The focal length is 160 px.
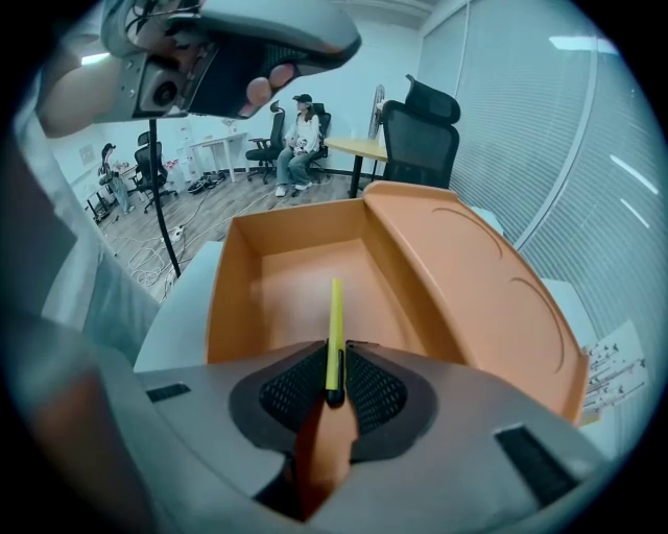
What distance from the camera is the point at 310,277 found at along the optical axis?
156 millimetres

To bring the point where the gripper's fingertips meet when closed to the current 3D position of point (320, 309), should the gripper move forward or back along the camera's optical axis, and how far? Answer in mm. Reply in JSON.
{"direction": "forward", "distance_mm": 28}

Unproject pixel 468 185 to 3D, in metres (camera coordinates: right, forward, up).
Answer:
(0.896, 0.802, 0.531)

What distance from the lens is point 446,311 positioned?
0.231ft

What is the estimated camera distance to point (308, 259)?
17.3 cm

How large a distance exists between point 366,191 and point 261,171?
317.2 centimetres

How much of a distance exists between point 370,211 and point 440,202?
104 millimetres

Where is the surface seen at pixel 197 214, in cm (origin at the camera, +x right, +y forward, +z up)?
(-172.0, 155.9, 62.5)

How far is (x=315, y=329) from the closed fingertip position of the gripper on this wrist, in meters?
0.017

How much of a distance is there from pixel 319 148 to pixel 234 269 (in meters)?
2.415

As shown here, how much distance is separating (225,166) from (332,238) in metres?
3.647

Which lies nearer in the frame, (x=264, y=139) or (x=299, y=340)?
(x=299, y=340)

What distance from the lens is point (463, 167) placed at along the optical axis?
818mm

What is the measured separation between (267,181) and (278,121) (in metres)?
0.936

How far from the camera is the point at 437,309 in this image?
0.076 m

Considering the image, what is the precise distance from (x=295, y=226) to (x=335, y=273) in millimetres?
64

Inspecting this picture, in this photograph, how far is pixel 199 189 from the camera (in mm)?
2018

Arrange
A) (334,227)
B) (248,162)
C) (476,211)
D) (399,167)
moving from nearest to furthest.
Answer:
(334,227), (399,167), (476,211), (248,162)

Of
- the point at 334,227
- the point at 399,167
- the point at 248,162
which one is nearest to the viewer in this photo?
the point at 334,227

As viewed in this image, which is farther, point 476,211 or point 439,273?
point 476,211

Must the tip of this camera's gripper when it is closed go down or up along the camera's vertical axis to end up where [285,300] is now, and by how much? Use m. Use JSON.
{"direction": "up", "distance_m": 0.019}

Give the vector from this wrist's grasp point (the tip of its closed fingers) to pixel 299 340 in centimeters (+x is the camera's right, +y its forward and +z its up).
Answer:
(-2.1, 0.7, -0.7)

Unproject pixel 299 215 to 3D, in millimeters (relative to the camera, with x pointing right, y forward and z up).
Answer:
(-35, 149, 48)

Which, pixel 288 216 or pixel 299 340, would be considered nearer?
pixel 299 340

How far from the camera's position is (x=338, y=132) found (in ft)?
6.456

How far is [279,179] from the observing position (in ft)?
6.135

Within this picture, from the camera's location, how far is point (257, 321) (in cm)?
12.1
